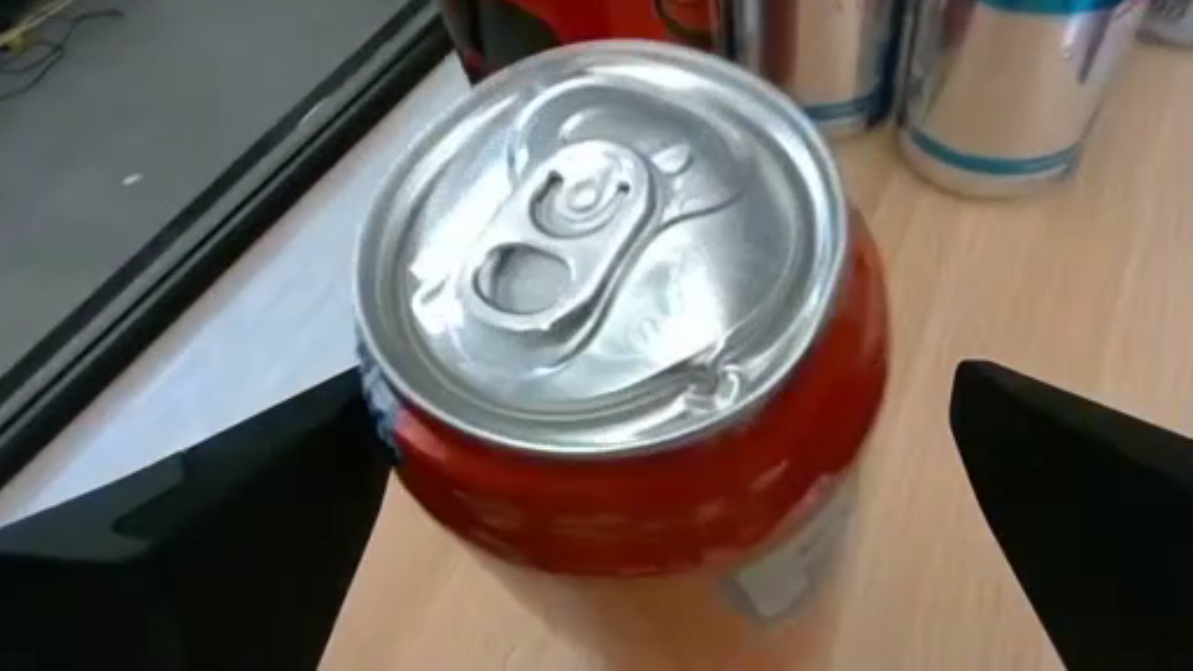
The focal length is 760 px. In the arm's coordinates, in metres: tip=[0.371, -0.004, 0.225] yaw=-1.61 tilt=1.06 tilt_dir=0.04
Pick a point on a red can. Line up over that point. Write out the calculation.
Red can: pixel (618, 336)
Spot straight below the gripper: (671, 390)
Gap right in the picture ≈ -0.003 m
Gap up in the picture ≈ -0.014 m (as if seen from straight overhead; perspective puts the point's pixel above the landing spot)
Picture right, in the arm's axes = (cos(yaw), sin(yaw)) = (cos(-1.61), sin(-1.61)) = (-0.039, -0.999)
Picture up, in the arm's axes = (-sin(yaw), cos(yaw)) = (0.999, -0.039)
Move = gap right × picture right + gap up × picture up = -0.003 × (-0.039, -0.999) + (-0.014) × (0.999, -0.039) = (-0.014, 0.004) m
New position = tip + move = (0.371, -0.004) + (-0.014, 0.004) = (0.357, 0.000) m
Distance to move = √((-0.014)² + 0.004²) = 0.015 m
Lined up before moving (within 0.02 m)? 0.015 < 0.02, so yes
